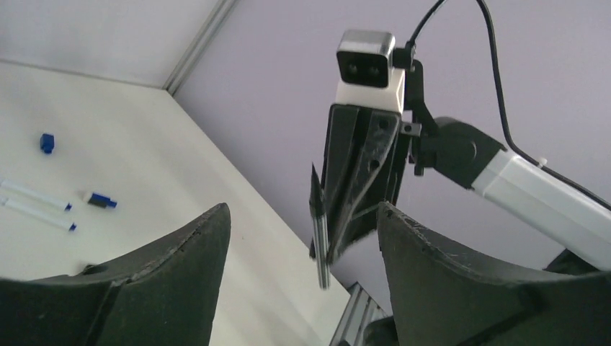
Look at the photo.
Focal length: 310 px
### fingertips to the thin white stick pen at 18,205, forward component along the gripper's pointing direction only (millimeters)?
117 millimeters

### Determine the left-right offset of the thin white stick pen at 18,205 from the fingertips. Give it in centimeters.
33.1 centimeters to the left

